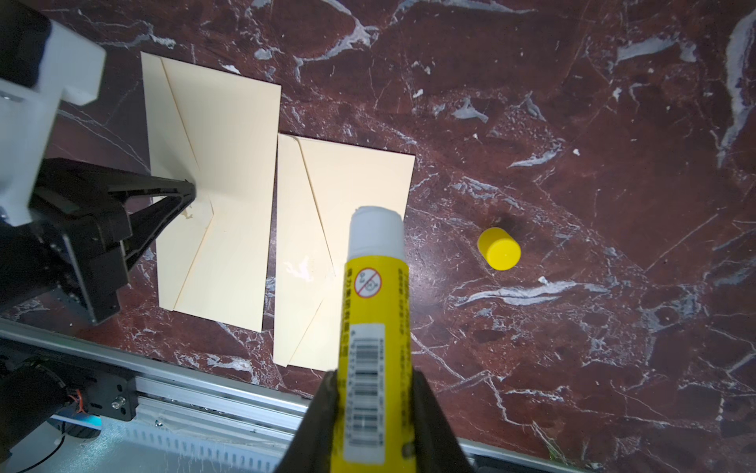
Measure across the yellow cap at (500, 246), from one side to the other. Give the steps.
Actual size: about 2.5 cm
Opposite edges: (485, 259), (512, 238)
Apparent size = sqrt((512 - 485)^2 + (259 - 238)^2) = 34 px
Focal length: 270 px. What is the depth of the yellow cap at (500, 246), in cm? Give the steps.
Depth = focal length * actual size / apparent size = 270 * 2.5 / 34 = 19.9 cm
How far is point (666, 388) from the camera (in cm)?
25.7
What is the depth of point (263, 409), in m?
0.31
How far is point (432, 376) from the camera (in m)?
0.28
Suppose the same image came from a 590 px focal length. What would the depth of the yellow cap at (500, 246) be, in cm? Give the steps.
Depth = focal length * actual size / apparent size = 590 * 2.5 / 34 = 43.4 cm
